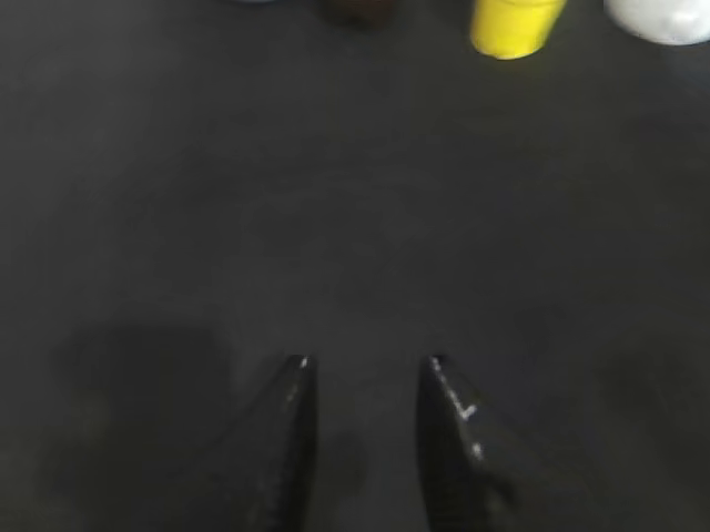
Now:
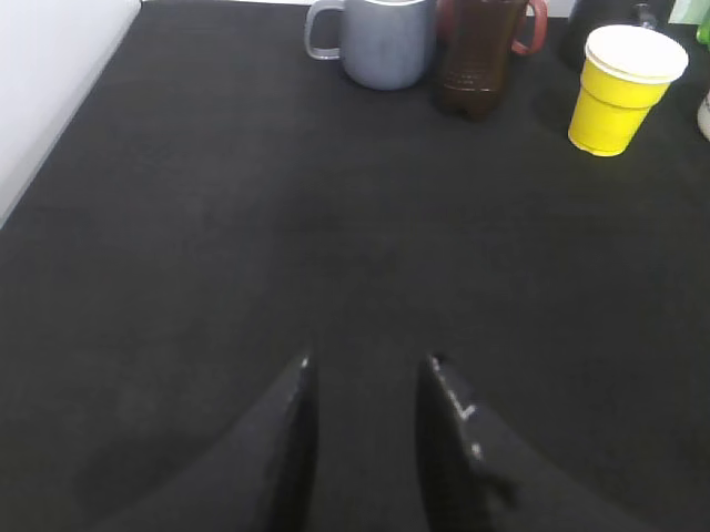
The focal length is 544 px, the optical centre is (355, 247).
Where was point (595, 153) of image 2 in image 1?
[501, 57]
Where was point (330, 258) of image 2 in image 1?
[220, 235]
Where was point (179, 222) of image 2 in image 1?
[26, 214]
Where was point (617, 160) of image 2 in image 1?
[527, 62]
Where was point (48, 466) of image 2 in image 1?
out of view
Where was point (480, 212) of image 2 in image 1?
[385, 150]
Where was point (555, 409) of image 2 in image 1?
[480, 373]
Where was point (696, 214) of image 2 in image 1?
[612, 120]
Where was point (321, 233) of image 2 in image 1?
[205, 203]
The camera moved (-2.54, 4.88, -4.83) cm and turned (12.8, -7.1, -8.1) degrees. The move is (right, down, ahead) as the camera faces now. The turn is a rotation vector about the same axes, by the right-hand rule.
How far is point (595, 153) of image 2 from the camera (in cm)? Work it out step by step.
In image 1: (501, 57)
Lens distortion: small
Corrected for the turn = (501, 57) rotated by (-12.8, 7.1, 8.1) degrees = (584, 207)
Shift in y = 207 - 153 = 54 px
Pixels from centre = 207 - 247 = -40 px
Depth = (focal length · move down - pixels from centre · move ahead) / shift = (544 · 4.88 - (-40) · (-4.83)) / 54 = (2654.72 - 193.2) / 54 = 2461.52 / 54 = 45.6 cm
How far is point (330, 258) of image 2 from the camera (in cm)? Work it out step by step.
In image 1: (220, 235)
Lens distortion: small
Corrected for the turn = (220, 235) rotated by (-12.8, 7.1, 8.1) degrees = (283, 342)
Shift in y = 342 - 258 = 84 px
Pixels from centre = 342 - 247 = 95 px
Depth = (focal length · move down - pixels from centre · move ahead) / shift = (544 · 4.88 - 95 · (-4.83)) / 84 = (2654.72 - (-458.85)) / 84 = 3113.57 / 84 = 37.1 cm
